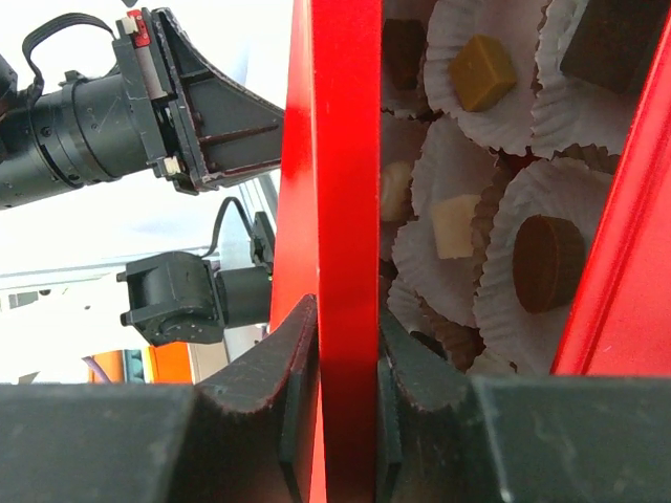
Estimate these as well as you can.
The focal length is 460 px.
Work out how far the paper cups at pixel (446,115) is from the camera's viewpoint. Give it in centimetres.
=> 23.0
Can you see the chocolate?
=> Yes.
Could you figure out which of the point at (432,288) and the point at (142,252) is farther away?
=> point at (142,252)
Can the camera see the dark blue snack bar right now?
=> No.
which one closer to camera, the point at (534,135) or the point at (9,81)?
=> point at (534,135)
